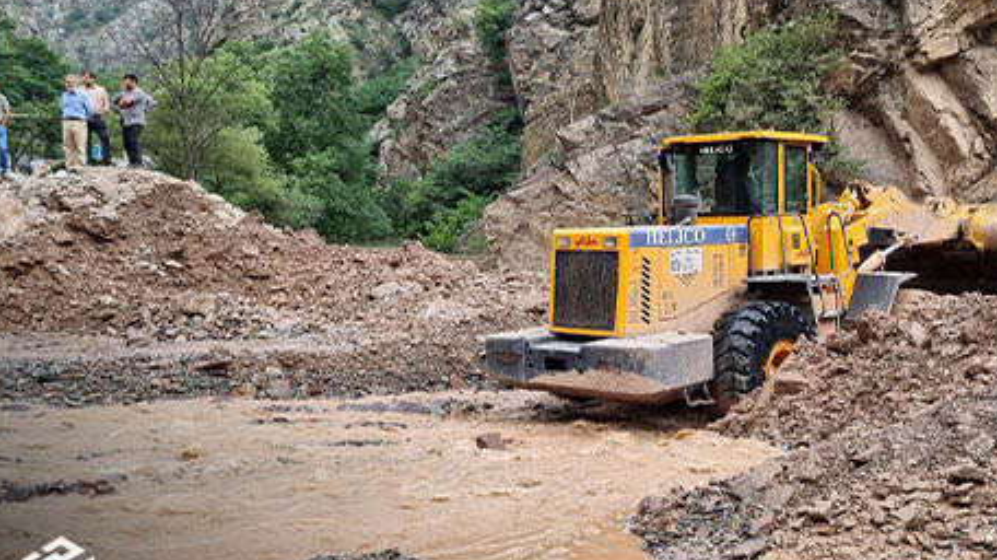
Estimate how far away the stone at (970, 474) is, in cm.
549.2
